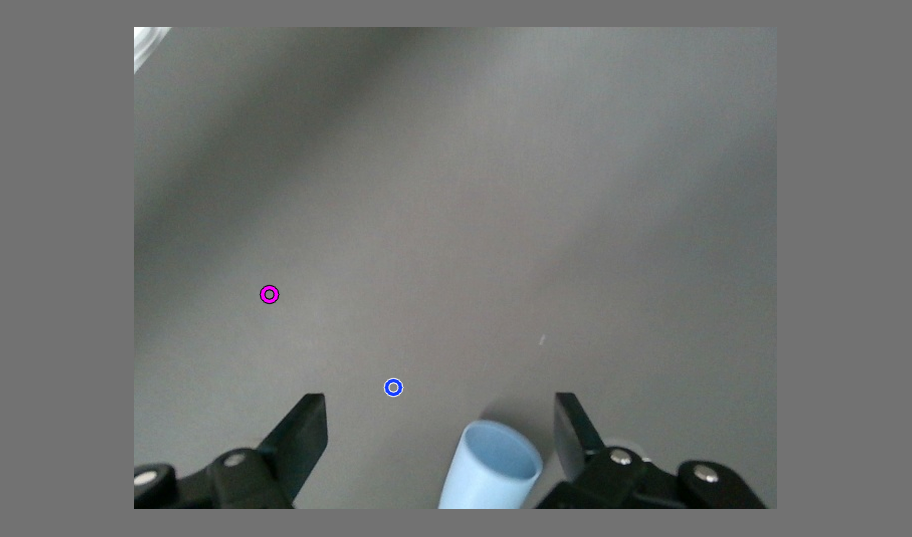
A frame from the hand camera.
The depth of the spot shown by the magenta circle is 39.8 cm.
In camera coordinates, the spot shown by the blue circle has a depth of 39.6 cm.
